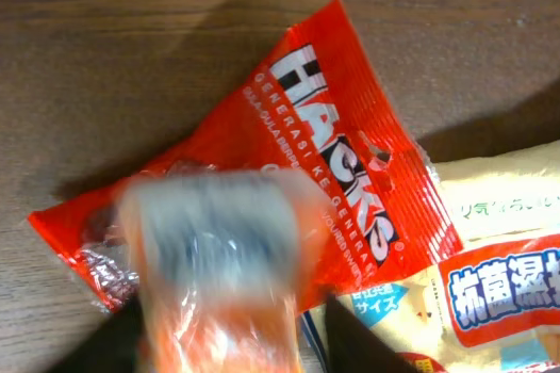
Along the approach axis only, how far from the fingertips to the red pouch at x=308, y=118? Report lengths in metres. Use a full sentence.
In the gripper's forward direction, the gap from the tips to the red pouch at x=308, y=118 measures 0.052 metres.
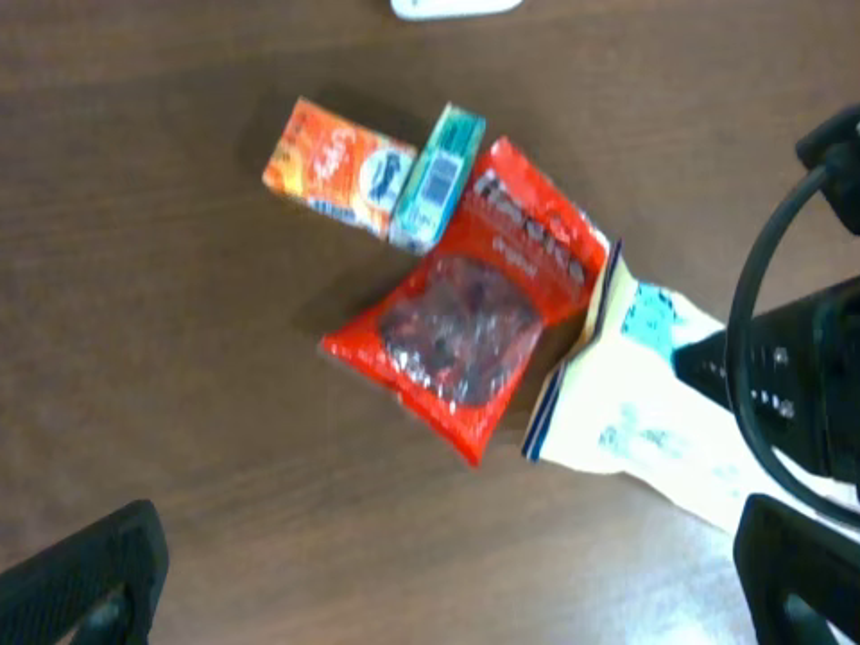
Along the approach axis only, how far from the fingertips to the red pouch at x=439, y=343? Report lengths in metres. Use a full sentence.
In the gripper's forward direction, the gap from the tips to the red pouch at x=439, y=343 measures 0.218 metres.
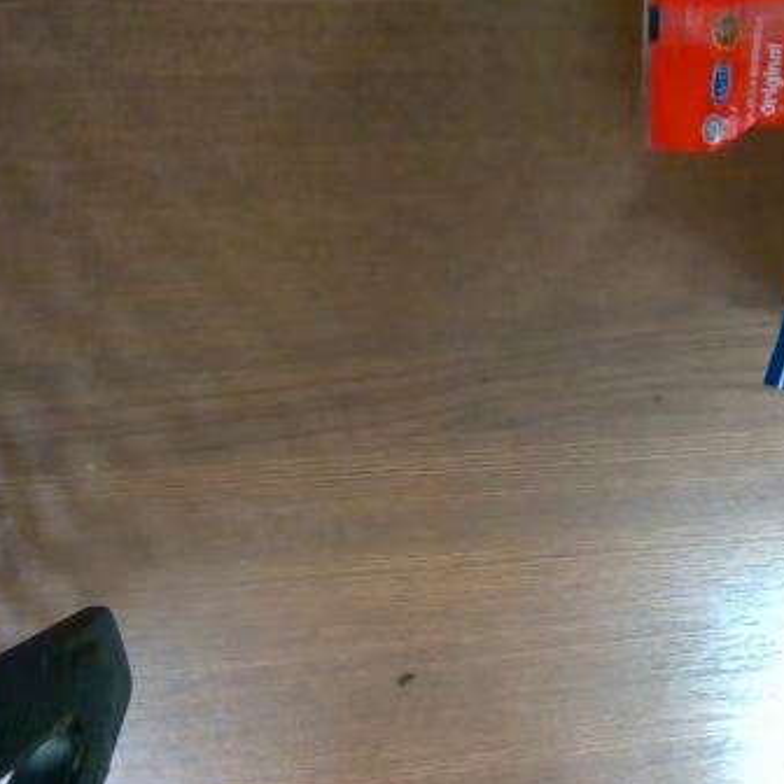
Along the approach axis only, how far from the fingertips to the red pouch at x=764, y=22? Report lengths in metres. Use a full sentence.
In the gripper's forward direction, the gap from the tips to the red pouch at x=764, y=22 measures 0.227 metres.
